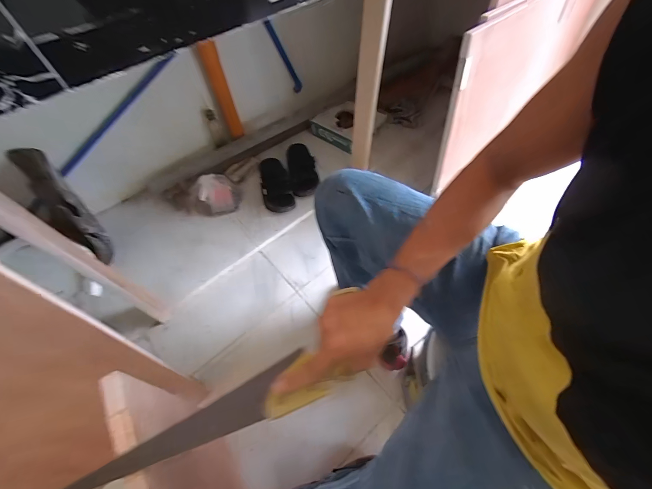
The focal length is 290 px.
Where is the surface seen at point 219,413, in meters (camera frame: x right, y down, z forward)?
(-0.120, 0.190, 0.324)

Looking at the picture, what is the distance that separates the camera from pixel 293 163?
103.3 cm

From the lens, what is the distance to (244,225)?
37.63 inches

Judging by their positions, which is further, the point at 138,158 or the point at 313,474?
the point at 138,158

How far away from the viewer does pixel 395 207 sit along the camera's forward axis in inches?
19.16

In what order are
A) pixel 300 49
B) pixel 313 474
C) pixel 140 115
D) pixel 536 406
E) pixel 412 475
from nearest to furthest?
pixel 536 406, pixel 412 475, pixel 313 474, pixel 140 115, pixel 300 49

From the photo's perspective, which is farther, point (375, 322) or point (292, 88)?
point (292, 88)

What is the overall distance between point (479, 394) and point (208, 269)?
0.78 m

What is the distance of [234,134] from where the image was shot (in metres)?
1.09

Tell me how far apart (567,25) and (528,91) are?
8.97 inches

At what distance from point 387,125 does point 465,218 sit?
0.90m

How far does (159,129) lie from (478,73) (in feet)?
3.06

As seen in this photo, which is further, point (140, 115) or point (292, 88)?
point (292, 88)

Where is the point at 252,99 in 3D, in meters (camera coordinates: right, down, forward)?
(-0.262, -0.515, 1.025)

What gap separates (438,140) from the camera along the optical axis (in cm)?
118.7

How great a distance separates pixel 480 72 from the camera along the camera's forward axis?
2.265 feet

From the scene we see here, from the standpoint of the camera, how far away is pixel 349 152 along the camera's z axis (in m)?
1.09

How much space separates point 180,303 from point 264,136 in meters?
0.64

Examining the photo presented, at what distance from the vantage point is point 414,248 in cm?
37.9

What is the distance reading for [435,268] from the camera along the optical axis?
36.6 centimetres

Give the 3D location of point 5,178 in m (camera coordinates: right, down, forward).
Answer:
(-0.841, -0.173, 0.753)

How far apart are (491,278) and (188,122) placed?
99.7cm

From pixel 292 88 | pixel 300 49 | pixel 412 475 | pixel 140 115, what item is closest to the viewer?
pixel 412 475
